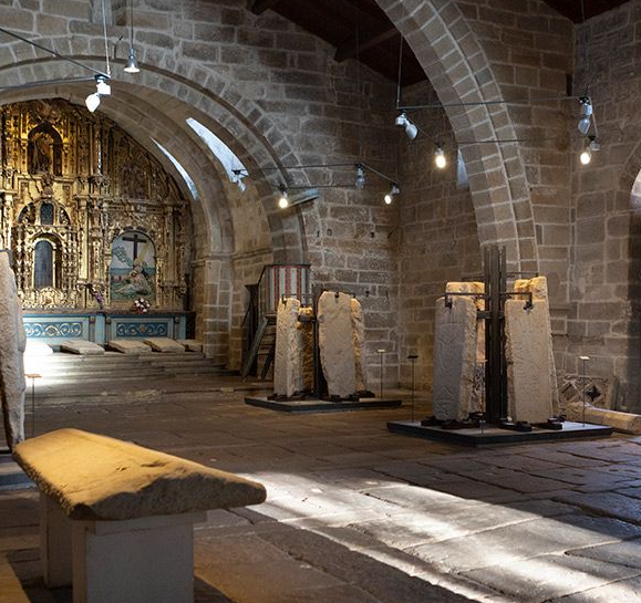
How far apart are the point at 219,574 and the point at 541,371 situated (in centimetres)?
495

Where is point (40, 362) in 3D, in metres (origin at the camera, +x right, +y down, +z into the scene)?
(-4.40, 0.96, 13.23)

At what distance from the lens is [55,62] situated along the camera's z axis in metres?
10.9

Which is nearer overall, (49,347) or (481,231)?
(481,231)

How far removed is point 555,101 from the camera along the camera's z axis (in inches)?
404

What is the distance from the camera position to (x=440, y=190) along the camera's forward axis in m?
12.5

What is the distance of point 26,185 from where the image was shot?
15.3m

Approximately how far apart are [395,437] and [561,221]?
4.01 m

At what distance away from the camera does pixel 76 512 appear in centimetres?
256

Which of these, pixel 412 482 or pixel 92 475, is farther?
pixel 412 482

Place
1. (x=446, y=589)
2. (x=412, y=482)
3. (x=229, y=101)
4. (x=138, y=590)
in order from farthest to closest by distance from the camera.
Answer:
1. (x=229, y=101)
2. (x=412, y=482)
3. (x=446, y=589)
4. (x=138, y=590)

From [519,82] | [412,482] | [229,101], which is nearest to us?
[412,482]

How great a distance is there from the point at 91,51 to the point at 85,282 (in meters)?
5.71

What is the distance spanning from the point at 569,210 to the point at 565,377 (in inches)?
77.6

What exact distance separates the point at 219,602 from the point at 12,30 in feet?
30.2

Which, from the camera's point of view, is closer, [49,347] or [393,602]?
[393,602]

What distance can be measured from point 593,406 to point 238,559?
708 centimetres

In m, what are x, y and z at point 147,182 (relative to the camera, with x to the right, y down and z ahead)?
(-3.37, -2.33, 16.53)

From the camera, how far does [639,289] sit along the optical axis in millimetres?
9528

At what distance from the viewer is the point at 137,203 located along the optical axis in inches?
644

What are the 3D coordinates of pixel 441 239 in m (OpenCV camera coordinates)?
(1.75, -0.90, 12.48)

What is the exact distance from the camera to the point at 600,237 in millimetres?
9871

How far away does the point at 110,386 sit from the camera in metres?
11.8
